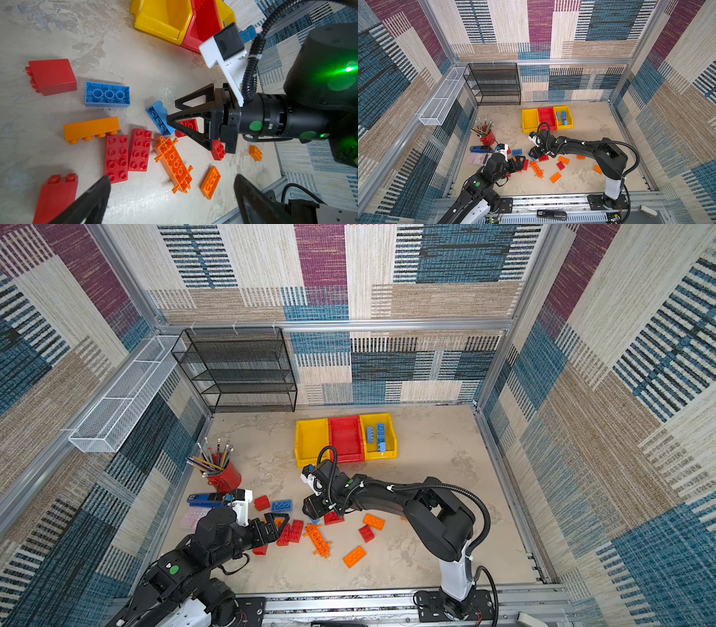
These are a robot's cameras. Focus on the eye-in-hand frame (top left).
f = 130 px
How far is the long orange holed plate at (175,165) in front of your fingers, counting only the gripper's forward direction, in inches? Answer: That'd be 4.2 inches.
